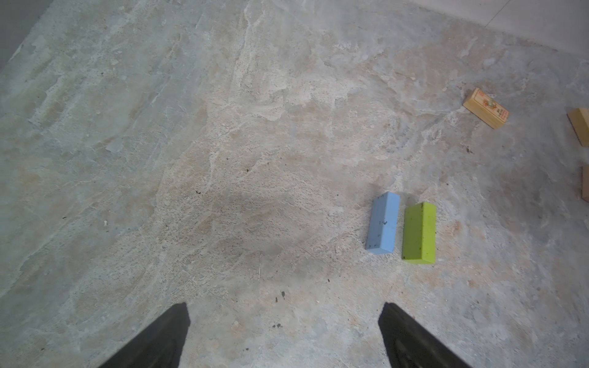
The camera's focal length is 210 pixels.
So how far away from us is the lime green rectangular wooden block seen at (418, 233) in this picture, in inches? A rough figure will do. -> Approx. 9 inches
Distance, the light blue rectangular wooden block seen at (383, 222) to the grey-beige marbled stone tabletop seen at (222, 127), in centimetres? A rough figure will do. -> Approx. 21 centimetres
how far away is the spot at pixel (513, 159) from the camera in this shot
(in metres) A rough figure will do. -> Approx. 0.31 metres
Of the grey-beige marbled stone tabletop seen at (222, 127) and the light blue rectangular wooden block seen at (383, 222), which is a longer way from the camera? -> The grey-beige marbled stone tabletop
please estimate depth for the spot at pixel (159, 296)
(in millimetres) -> Approx. 192 millimetres
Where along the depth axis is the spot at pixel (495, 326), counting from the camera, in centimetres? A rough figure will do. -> Approx. 23 centimetres
